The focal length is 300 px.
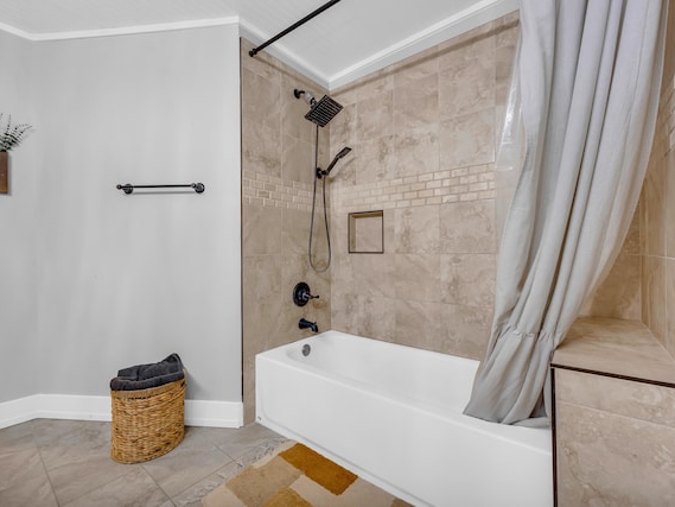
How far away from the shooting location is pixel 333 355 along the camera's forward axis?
82.3 inches

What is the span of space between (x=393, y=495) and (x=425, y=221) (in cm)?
141

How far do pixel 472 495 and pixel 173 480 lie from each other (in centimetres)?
121

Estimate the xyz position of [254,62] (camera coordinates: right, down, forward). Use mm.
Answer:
(-508, -1159, 1823)

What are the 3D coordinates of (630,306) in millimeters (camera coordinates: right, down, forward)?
(1263, 231, 1364)

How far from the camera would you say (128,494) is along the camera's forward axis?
3.95 ft

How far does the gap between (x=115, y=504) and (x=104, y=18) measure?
240 centimetres

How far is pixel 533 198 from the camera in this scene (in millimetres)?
970

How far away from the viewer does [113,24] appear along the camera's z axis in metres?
1.71

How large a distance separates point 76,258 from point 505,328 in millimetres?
2239

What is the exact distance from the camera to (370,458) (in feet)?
4.21

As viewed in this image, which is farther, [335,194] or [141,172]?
[335,194]

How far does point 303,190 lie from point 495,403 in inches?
65.1

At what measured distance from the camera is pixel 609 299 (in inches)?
55.3

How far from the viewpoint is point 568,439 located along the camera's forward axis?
2.77 feet

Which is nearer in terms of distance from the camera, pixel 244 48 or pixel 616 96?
pixel 616 96

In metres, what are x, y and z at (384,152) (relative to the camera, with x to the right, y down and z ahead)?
(0.32, -0.69, 2.10)

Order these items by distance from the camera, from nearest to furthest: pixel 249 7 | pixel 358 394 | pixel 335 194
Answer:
pixel 358 394, pixel 249 7, pixel 335 194

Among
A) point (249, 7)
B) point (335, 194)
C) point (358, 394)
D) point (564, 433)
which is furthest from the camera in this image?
point (335, 194)

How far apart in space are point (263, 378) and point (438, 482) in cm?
102

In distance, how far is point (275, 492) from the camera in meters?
1.24

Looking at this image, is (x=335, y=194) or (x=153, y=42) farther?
(x=335, y=194)

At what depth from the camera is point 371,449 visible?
1.28 meters
